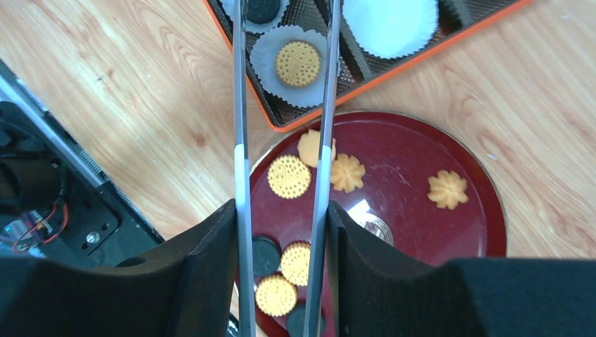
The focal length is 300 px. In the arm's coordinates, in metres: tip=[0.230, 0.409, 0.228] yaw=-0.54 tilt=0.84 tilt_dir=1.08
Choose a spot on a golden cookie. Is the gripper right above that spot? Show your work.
Golden cookie: at (297, 63)
Spot straight below the gripper: (298, 179)
Error right in the image ~ -0.001 m
Error up in the image ~ 0.125 m
Image right, in the arm's axes = (cos(yaw), sin(yaw)) = (cos(-0.54), sin(-0.54)) = (0.858, -0.514)
Image up, in the arm's axes = (-sin(yaw), cos(yaw)) = (0.514, 0.858)
Move = error right * image right + error up * image up = -0.001 * (0.858, -0.514) + 0.125 * (0.514, 0.858) = (0.063, 0.108) m
New position = tip + move = (0.230, 0.409) + (0.063, 0.108) = (0.293, 0.517) m
Length of the move = sqrt(0.063**2 + 0.108**2) = 0.125 m
Lined up (within 0.02 m)? 0.125 >= 0.02, so no
